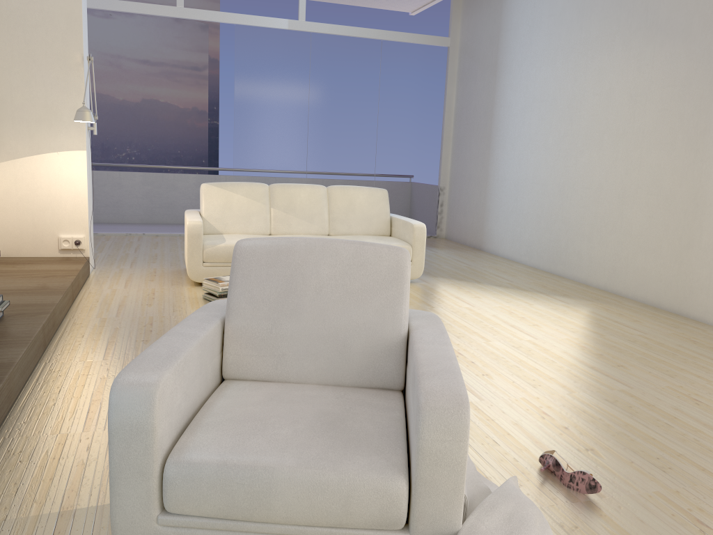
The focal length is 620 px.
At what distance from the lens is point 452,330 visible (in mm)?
4259

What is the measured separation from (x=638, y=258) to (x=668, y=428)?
299 cm

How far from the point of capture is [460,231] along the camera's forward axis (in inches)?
345

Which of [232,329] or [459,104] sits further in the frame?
[459,104]

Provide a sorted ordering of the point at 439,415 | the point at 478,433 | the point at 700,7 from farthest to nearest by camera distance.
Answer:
1. the point at 700,7
2. the point at 478,433
3. the point at 439,415

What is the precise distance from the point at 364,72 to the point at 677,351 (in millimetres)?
5866

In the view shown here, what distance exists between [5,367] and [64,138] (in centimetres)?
309

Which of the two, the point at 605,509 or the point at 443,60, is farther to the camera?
the point at 443,60

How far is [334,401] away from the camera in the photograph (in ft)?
6.33

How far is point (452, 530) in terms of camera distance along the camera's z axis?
1561 millimetres

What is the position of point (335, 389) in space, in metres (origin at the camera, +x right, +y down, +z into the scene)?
(-0.07, 0.40, 2.04)

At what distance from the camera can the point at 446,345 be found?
1.95 metres

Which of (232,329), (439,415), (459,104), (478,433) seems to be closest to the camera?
(439,415)

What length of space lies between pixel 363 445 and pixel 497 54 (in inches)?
279

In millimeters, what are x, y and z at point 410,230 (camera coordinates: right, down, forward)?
(506, -349, 5791)

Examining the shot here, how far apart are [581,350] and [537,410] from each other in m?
1.17

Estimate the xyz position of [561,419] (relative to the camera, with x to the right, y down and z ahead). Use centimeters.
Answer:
(95, 70, 285)

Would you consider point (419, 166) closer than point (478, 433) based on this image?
No

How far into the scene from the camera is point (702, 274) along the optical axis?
4.83m

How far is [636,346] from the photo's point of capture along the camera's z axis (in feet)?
13.4

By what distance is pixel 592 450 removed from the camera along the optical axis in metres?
2.56

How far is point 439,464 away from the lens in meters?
1.53

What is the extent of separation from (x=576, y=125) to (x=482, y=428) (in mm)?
4510
